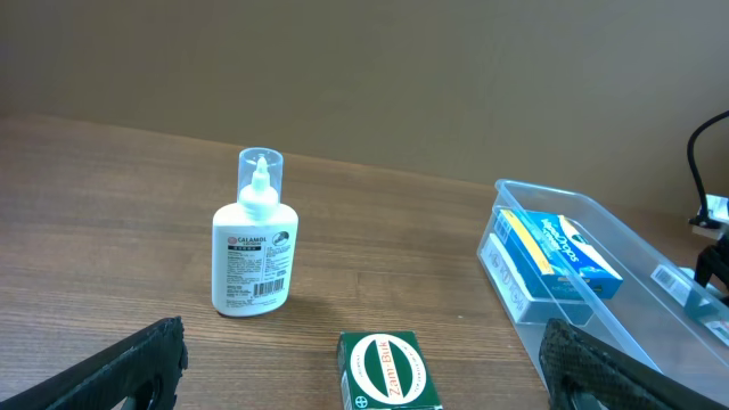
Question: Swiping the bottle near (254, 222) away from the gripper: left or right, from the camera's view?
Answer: Left

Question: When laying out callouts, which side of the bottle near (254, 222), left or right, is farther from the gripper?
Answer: Left

